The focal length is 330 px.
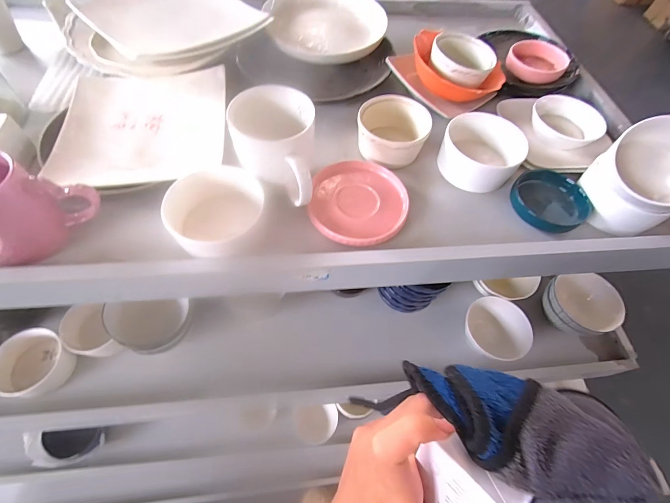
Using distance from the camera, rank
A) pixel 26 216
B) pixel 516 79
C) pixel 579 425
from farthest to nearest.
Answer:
1. pixel 516 79
2. pixel 26 216
3. pixel 579 425

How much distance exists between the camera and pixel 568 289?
2.161ft

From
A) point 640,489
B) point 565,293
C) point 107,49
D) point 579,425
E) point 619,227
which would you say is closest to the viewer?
point 640,489

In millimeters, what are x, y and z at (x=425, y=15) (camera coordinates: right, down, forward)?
(194, -505, 709)

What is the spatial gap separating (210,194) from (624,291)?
203.2cm

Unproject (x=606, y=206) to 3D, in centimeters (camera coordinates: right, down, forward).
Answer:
(33.0, -5.5, 40.3)

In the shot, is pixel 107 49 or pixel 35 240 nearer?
pixel 35 240

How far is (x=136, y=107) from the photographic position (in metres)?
0.449

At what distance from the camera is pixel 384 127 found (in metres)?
0.483

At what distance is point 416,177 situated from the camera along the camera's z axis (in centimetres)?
44.6

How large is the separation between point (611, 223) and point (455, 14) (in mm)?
566

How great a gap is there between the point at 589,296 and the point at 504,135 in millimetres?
408

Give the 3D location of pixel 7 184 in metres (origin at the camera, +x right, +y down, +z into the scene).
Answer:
(-0.293, -0.060, 0.296)

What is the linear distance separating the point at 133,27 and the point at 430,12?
574 millimetres

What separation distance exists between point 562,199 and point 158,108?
1.803ft

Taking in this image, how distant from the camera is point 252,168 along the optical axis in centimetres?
35.7

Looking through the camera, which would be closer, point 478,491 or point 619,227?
point 478,491

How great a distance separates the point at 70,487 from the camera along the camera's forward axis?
119.0 centimetres

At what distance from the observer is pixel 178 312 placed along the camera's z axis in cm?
56.2

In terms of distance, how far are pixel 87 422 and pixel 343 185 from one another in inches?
32.65

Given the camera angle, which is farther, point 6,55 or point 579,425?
point 6,55

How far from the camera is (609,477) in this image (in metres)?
0.161

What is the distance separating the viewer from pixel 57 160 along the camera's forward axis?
1.249ft
